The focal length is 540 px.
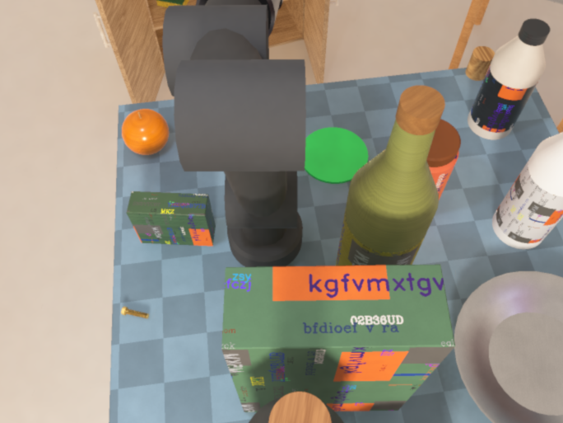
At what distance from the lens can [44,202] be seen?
1.60 meters

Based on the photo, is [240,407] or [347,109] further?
[347,109]

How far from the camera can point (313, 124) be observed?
0.74 metres

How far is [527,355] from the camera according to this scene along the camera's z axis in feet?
1.87

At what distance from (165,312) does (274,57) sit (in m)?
1.46

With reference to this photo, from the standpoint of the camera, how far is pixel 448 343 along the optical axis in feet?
1.18

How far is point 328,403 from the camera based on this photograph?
0.52 metres

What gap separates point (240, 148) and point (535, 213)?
0.40 m

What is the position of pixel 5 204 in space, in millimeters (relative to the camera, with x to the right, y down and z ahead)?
(-824, -22, 1603)

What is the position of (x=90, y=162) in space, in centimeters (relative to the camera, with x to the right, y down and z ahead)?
(-59.6, -15.4, 167.9)

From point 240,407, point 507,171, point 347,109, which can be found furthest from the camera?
point 347,109

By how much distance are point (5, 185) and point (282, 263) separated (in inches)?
52.49

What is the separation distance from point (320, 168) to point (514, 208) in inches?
9.28

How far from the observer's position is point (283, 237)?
611 millimetres

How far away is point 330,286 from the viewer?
38.2 cm

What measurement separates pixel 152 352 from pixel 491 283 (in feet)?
1.24

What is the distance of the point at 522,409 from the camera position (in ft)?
1.78

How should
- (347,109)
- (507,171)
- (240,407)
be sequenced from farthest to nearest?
(347,109) > (507,171) > (240,407)

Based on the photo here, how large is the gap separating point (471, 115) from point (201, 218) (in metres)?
0.39

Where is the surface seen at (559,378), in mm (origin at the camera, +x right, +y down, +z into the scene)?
(286, 172, 559)

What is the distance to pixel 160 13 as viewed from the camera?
1.74m
